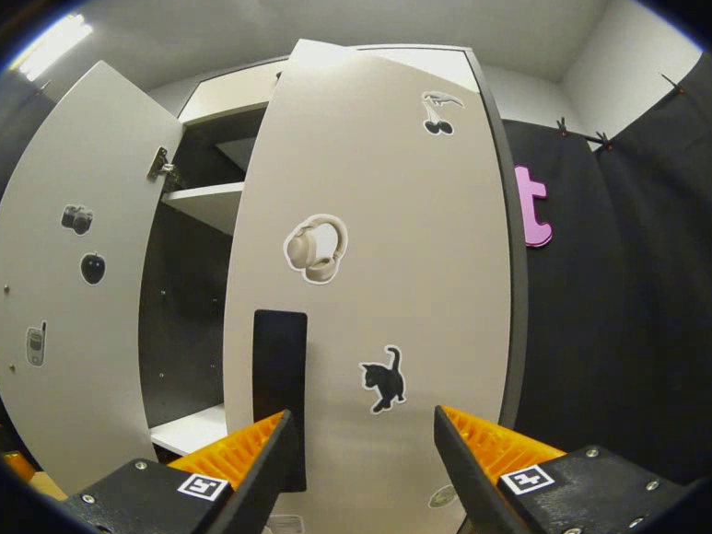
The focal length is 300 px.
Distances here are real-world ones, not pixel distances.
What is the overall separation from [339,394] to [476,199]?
26.2 centimetres

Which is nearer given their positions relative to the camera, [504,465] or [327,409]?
[504,465]

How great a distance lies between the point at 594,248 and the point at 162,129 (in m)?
1.094

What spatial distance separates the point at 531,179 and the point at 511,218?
67.3cm

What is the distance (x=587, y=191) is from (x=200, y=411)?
127.8 centimetres

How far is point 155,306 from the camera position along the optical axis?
1.303ft

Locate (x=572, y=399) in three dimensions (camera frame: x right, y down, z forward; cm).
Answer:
(60.0, 41.2, 57.1)

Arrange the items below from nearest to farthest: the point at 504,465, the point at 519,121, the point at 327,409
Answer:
the point at 504,465
the point at 327,409
the point at 519,121

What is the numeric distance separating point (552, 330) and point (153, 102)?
104.1cm

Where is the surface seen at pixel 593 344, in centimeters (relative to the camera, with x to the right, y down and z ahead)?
(66.6, 24.4, 59.8)

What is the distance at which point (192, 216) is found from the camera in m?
0.492

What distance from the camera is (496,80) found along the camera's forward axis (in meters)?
1.421

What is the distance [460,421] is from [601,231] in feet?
3.023

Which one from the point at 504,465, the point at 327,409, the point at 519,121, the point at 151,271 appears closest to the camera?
the point at 504,465

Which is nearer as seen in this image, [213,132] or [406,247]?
[406,247]

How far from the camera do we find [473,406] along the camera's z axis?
0.788ft

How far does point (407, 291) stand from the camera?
269 millimetres

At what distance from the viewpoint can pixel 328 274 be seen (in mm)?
274

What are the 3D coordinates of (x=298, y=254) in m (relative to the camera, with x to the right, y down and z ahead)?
(-0.055, -0.014, 0.277)

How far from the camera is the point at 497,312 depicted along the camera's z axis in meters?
0.259

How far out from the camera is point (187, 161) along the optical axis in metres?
0.441

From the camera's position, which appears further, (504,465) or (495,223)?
(495,223)

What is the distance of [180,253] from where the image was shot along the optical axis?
0.465 meters
